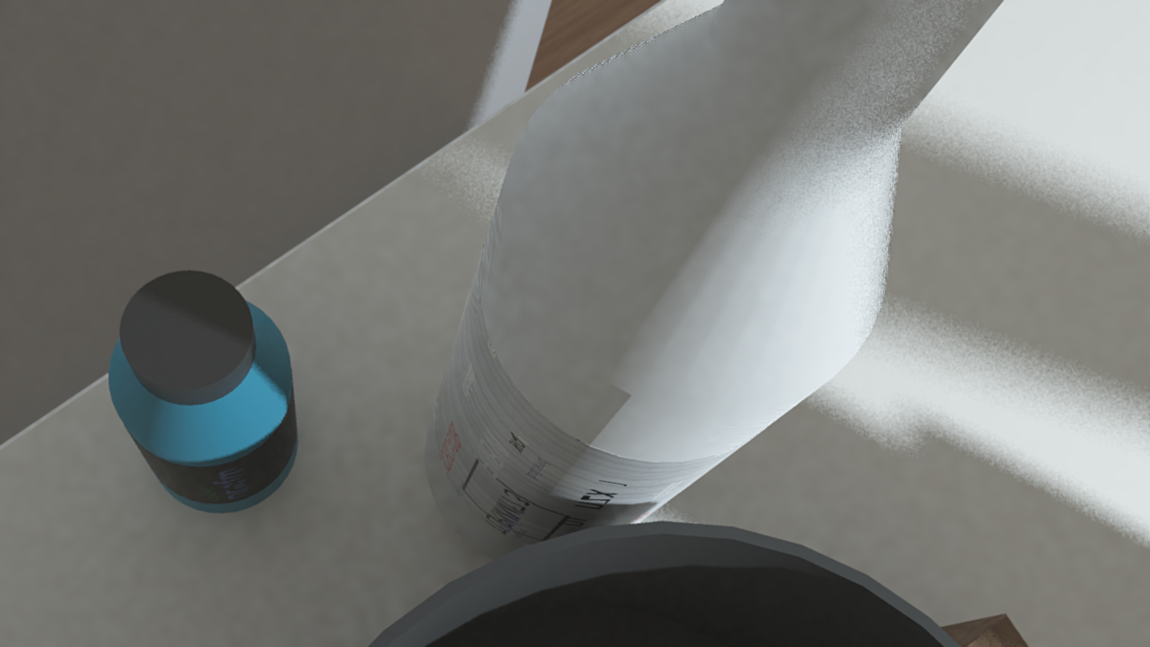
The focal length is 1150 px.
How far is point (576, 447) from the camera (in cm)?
24.1
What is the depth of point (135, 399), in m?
0.284
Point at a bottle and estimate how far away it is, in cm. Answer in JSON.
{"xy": [205, 392], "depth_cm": 27.1}
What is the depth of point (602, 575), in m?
0.319
